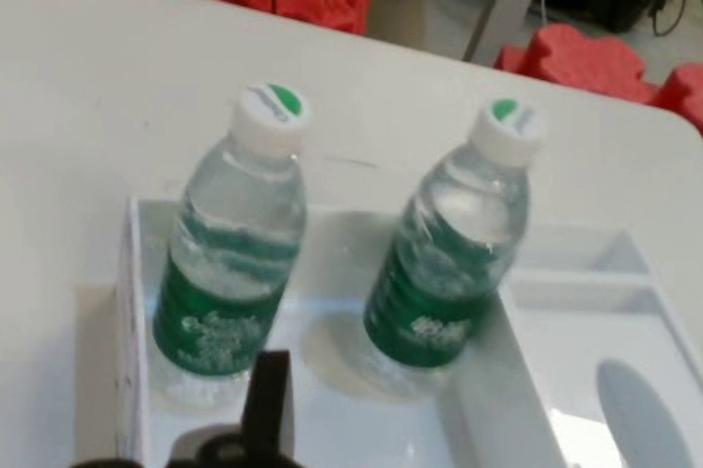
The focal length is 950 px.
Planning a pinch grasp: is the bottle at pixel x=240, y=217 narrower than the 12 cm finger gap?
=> Yes.
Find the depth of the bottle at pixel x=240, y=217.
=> 40.9 cm or so.
